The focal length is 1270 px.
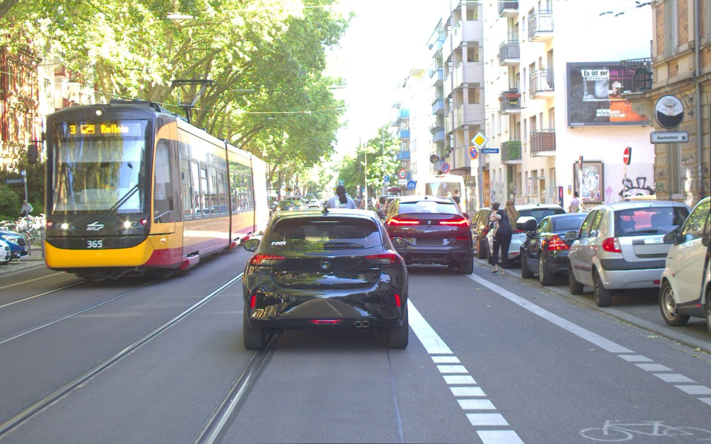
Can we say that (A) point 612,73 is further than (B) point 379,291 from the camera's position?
Yes

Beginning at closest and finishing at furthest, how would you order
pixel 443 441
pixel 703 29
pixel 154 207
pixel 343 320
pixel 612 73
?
1. pixel 443 441
2. pixel 343 320
3. pixel 154 207
4. pixel 703 29
5. pixel 612 73

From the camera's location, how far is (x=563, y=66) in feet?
195

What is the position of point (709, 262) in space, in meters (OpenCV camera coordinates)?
(3.87, 0.49, 13.76)

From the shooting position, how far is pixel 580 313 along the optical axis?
1791cm

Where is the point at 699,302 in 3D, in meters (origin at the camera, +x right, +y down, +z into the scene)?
(3.93, 0.96, 14.40)

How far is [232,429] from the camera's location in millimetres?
8502

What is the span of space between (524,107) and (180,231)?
151ft

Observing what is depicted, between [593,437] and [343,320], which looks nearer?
[593,437]

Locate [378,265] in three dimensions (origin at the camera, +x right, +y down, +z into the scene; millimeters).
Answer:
(246, 459, 12363)

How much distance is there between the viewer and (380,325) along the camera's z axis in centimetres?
1251

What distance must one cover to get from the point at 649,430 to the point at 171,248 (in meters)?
16.5

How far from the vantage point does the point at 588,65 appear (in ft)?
181

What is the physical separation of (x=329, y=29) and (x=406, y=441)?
61829 millimetres

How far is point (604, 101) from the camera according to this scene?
55.3m

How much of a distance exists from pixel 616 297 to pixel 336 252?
7.03m

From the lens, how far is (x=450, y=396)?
33.1ft

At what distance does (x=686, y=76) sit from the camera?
1454 inches

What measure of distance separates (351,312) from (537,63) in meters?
55.8

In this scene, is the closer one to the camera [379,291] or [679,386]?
[679,386]

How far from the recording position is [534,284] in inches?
947

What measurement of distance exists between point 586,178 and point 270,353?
146 feet

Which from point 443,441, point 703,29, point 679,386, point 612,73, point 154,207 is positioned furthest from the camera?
point 612,73
